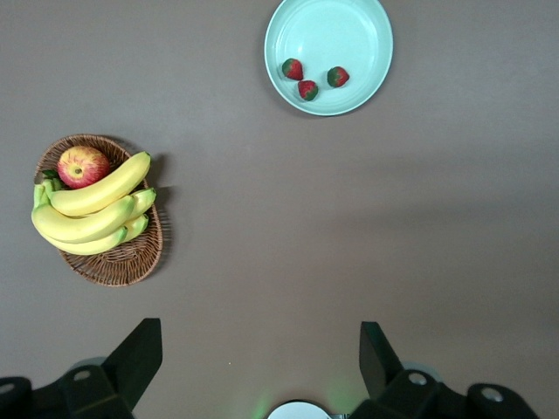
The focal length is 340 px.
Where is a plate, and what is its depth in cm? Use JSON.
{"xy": [327, 34], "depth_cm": 53.9}
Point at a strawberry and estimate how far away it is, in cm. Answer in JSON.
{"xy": [292, 69], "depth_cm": 52.8}
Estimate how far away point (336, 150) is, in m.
0.584
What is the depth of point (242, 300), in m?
0.657
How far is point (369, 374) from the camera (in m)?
0.135
